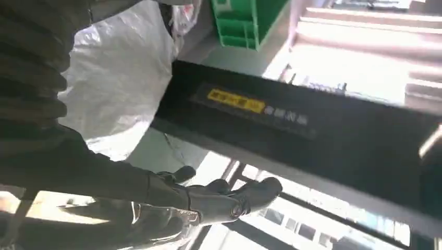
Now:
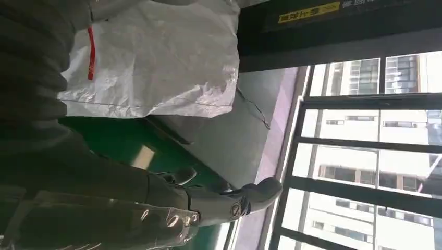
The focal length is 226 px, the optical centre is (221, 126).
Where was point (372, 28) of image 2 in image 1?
[277, 148]
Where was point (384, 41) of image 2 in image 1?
[283, 164]
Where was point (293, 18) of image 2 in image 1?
[221, 99]
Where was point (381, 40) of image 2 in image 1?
[280, 162]
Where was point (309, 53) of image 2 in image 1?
[220, 144]
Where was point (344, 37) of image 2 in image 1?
[252, 143]
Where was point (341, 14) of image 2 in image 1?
[260, 118]
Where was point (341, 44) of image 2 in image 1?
[247, 149]
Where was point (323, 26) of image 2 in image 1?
[241, 123]
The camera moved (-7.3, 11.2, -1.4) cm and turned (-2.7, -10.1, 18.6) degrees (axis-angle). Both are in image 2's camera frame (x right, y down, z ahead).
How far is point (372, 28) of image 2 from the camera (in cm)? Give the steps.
Same point in image 1: (277, 148)
Lens distortion: small
With the camera's turn undone = (277, 148) rotated by (2.7, 10.1, -18.6) degrees = (324, 112)
Disparity in y = 112 - 28 = 84 px
Pixels from centre = 112 - 126 = -14 px
Depth = (focal length · move down - pixels from centre · move ahead) / disparity = (226 · 11.2 - (-14) · (-1.4)) / 84 = (2531.2 - 19.6) / 84 = 2511.6 / 84 = 29.9 cm
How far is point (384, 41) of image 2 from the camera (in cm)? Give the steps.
Same point in image 1: (283, 164)
Lens distortion: small
With the camera's turn undone = (283, 164) rotated by (2.7, 10.1, -18.6) degrees = (335, 126)
Disparity in y = 126 - 41 = 85 px
Pixels from centre = 126 - 126 = 0 px
Depth = (focal length · move down - pixels from centre · move ahead) / disparity = (226 · 11.2 - 0 · (-1.4)) / 85 = (2531.2 - 0) / 85 = 2531.2 / 85 = 29.8 cm
